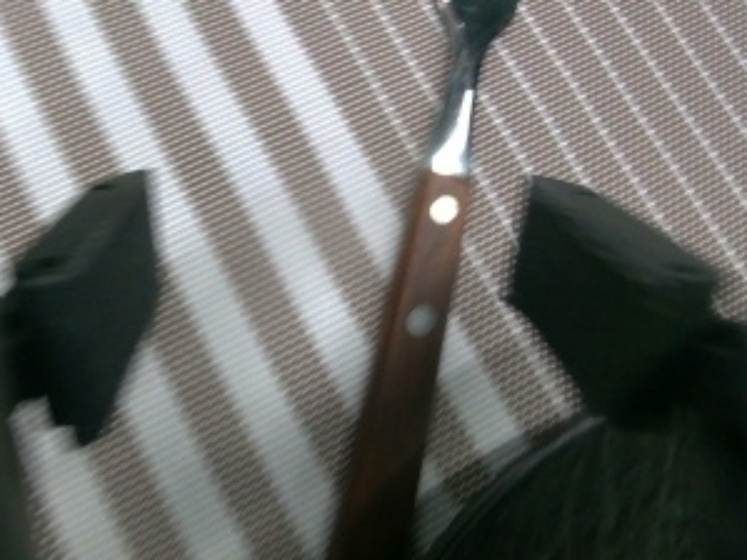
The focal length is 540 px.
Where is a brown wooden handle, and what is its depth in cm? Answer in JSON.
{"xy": [371, 528], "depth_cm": 11.2}
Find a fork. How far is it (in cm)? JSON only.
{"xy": [398, 448], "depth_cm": 11.6}
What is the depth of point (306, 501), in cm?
11.7
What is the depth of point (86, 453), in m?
0.115
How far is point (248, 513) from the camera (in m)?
0.115
